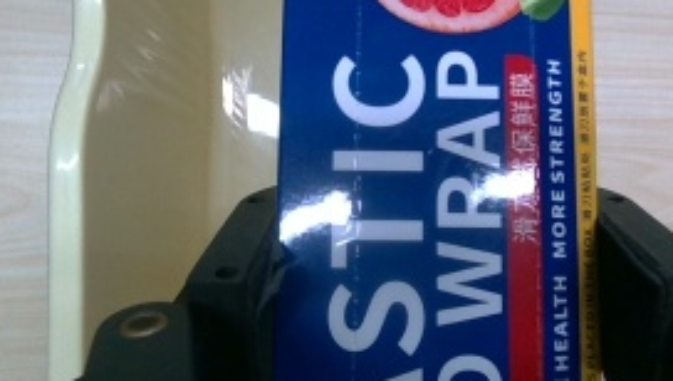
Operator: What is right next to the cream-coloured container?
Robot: A blue box with large white lettering is to the right of the cream-coloured container.
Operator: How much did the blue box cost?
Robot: Can't tell from the photo.
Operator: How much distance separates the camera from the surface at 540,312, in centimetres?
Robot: About 8.1 centimetres
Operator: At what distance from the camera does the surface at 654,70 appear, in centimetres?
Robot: About 32.6 centimetres
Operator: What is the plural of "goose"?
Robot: The plural of "goose" is "geese".
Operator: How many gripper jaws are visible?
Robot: Two dark gripper jaws are visible.
